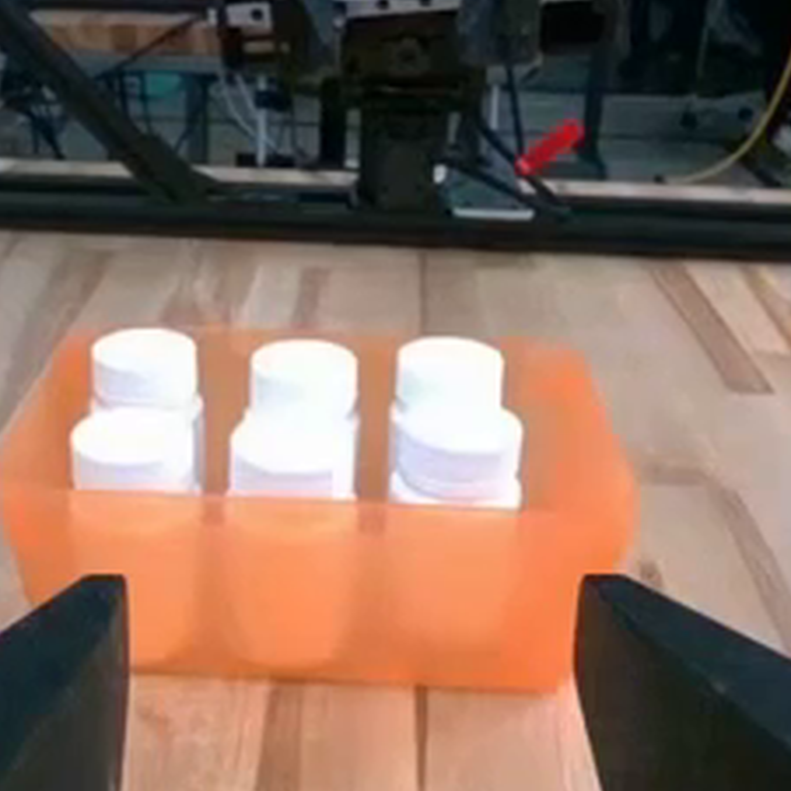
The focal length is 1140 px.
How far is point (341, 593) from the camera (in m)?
0.320
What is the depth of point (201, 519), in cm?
31.0
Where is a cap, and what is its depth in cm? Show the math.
Position in the image: (302, 365)
Edges: (250, 379), (355, 379)
Apparent size = 355 − 250 = 105 px
Real size ≈ 3.2 cm
Depth = focal length × real size ÷ apparent size = 1140 × 3.2 ÷ 105 = 34.7 cm
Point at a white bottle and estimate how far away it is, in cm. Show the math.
Position in the image: (141, 358)
Edges: (92, 407), (201, 407)
Apparent size = 201 − 92 = 109 px
Real size ≈ 3.3 cm
Depth = focal length × real size ÷ apparent size = 1140 × 3.3 ÷ 109 = 34.5 cm
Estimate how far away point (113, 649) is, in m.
0.096
